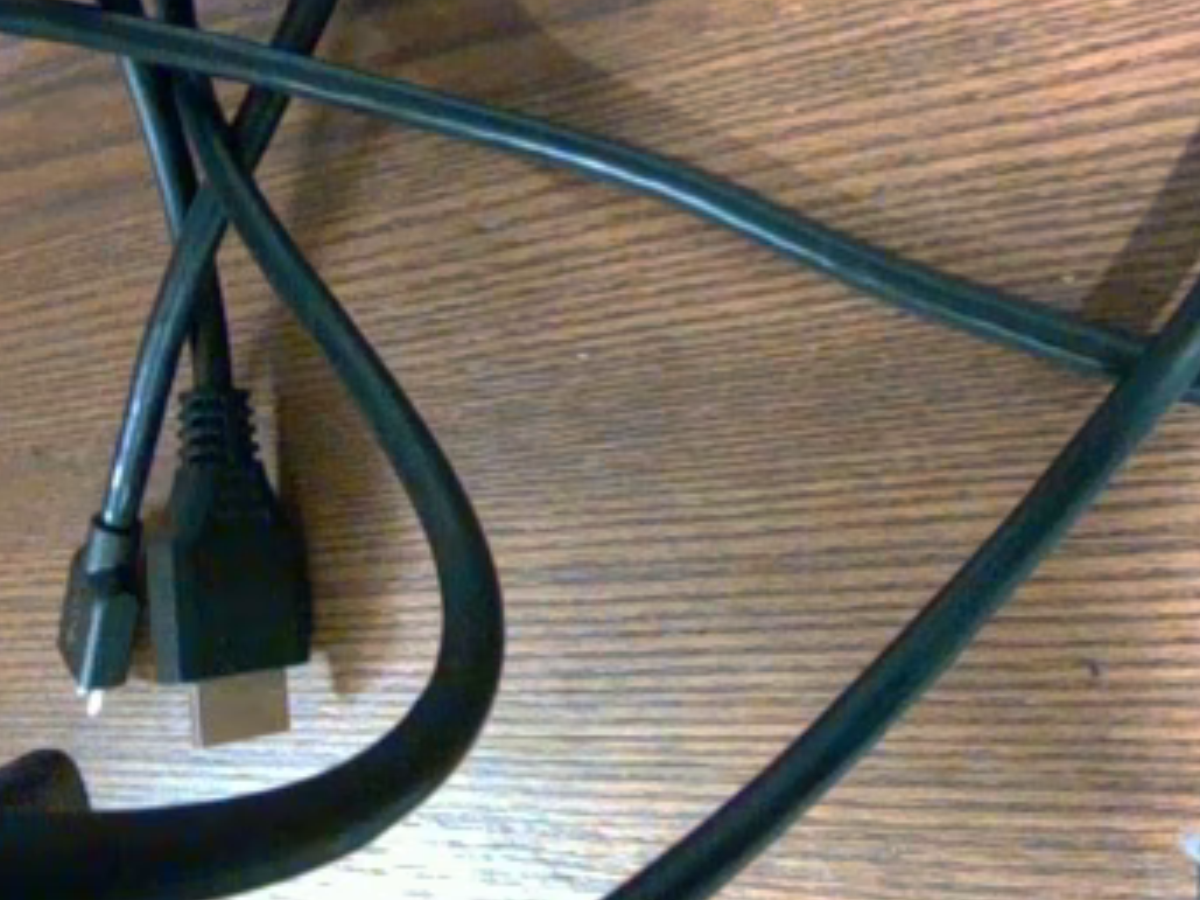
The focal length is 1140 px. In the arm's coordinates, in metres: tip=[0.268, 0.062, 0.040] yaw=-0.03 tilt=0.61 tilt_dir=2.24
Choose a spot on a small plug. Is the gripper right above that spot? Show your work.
Small plug: at (96, 632)
Where the gripper would land: (821, 713)
Error right in the image ≈ -0.114 m
Error up in the image ≈ 0.004 m
Image right, in the arm's axes = (cos(yaw), sin(yaw)) = (cos(-0.03), sin(-0.03)) = (1.000, -0.030)
Image up, in the arm's axes = (-sin(yaw), cos(yaw)) = (0.030, 1.000)
Move = error right * image right + error up * image up = -0.114 * (1.000, -0.030) + 0.004 * (0.030, 1.000) = (-0.114, 0.007) m
New position = tip + move = (0.268, 0.062) + (-0.114, 0.007) = (0.154, 0.069) m
Length of the move = sqrt((-0.114)^2 + 0.007^2) = 0.114 m
Lined up (within 0.02 m)? 0.114 >= 0.02, so no
